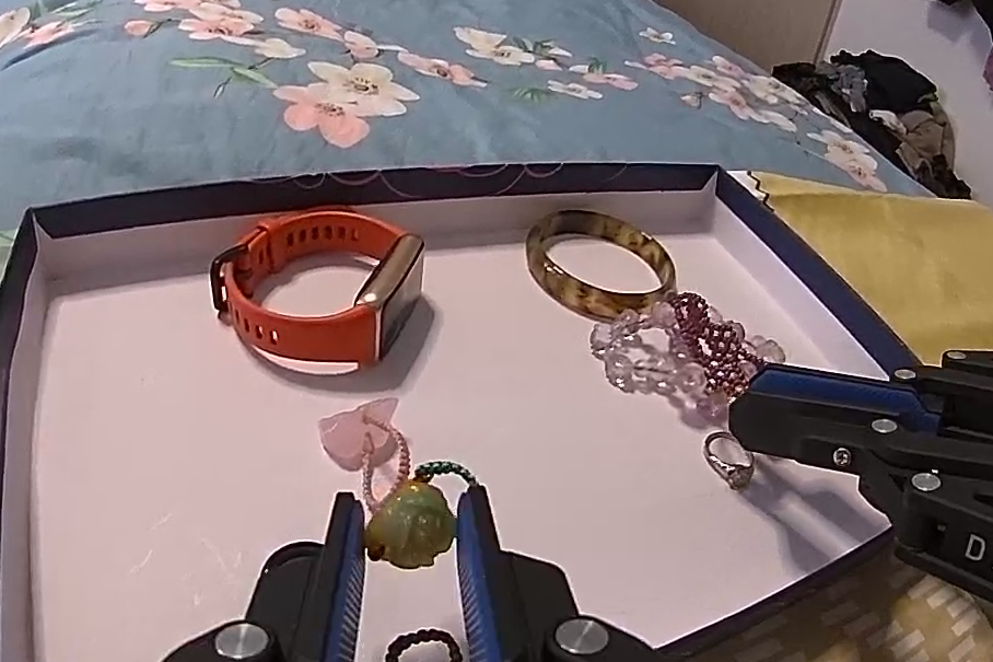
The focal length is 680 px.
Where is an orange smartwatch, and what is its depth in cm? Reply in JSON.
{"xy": [359, 337], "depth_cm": 19.7}
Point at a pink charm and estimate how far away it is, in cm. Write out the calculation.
Location: (359, 436)
Opposite edges: (325, 449), (391, 427)
Size in pixels = √((391 - 325)² + (449 - 427)²) = 70 px
Physical size ≈ 1.9 cm
Distance = focal length · physical size / size in pixels = 680 · 1.9 / 70 = 18.5 cm
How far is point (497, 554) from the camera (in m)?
0.100
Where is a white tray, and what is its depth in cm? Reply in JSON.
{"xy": [147, 455], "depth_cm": 17.4}
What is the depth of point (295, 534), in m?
0.163
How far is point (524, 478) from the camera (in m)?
0.184
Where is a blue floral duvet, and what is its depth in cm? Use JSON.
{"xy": [183, 65], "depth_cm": 47.9}
